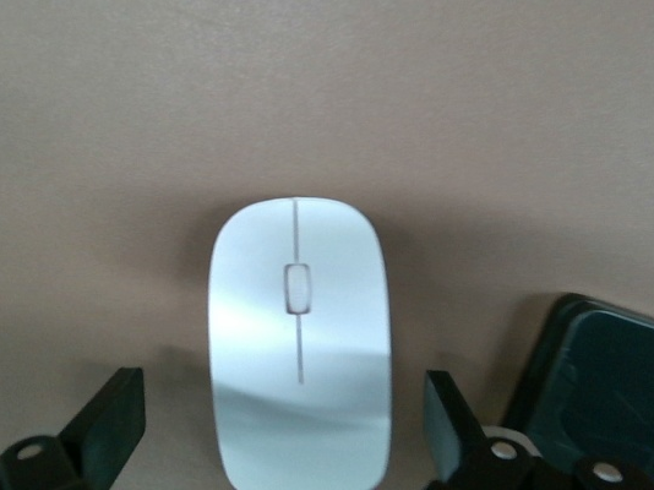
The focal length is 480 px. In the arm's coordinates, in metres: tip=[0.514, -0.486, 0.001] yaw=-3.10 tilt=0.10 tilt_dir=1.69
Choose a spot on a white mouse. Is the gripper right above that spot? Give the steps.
White mouse: pixel (300, 343)
Where the gripper would land: (285, 380)
Offset right in the image ≈ 0.006 m
Offset up in the image ≈ 0.017 m
Image right, in the arm's axes = (cos(yaw), sin(yaw)) = (cos(-3.10), sin(-3.10)) = (-0.999, -0.042)
Image up, in the arm's axes = (-sin(yaw), cos(yaw)) = (0.042, -0.999)
Move = offset right × image right + offset up × image up = 0.006 × (-0.999, -0.042) + 0.017 × (0.042, -0.999) = (-0.005, -0.017) m
Target = tip + move = (0.514, -0.486) + (-0.005, -0.017) = (0.509, -0.503) m
Distance to move = √((-0.005)² + (-0.017)²) = 0.018 m
Lined up (within 0.02 m)? 0.018 < 0.02, so yes
